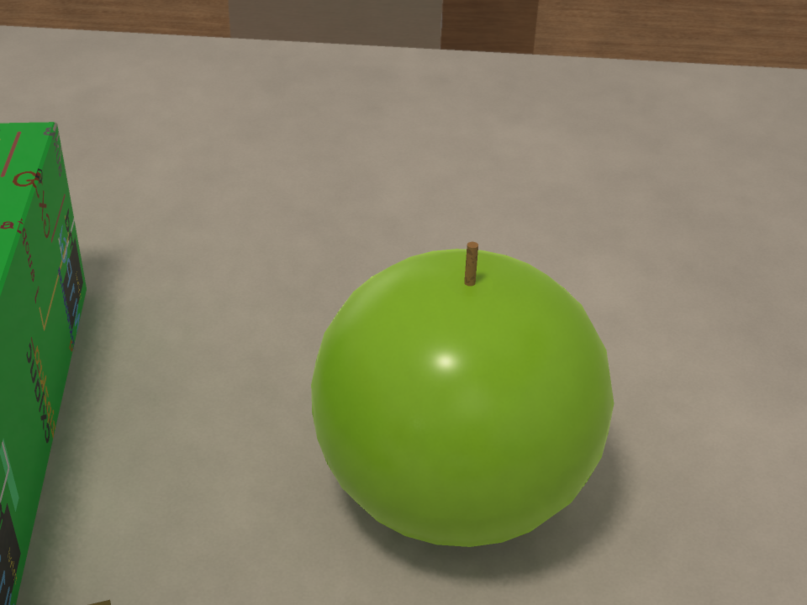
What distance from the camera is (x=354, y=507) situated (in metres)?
0.279

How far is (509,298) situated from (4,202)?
5.19 inches

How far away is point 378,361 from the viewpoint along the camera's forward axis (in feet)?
0.775

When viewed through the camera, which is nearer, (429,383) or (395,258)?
(429,383)

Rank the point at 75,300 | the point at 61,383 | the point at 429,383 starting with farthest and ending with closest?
1. the point at 75,300
2. the point at 61,383
3. the point at 429,383

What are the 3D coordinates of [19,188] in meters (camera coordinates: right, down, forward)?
(-0.099, -0.029, 0.284)

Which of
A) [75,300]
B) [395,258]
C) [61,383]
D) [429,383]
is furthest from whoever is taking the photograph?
[395,258]

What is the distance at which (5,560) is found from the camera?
24.3 cm

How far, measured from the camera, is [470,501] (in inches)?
9.25

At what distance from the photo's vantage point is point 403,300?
24.2 cm

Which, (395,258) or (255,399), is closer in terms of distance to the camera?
(255,399)

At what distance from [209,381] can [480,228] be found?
0.119 m

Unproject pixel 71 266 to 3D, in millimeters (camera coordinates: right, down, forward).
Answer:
(-99, -11, 328)

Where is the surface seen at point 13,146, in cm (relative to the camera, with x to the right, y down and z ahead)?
(-10.7, -4.3, 30.1)

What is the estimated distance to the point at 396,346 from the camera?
9.27 inches

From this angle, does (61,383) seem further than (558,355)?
Yes

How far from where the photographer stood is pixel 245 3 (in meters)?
1.101

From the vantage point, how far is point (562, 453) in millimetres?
237

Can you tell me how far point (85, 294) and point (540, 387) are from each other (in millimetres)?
174

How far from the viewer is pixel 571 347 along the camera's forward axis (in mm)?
240

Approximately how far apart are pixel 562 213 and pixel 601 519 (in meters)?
0.148

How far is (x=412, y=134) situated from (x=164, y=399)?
7.01 inches
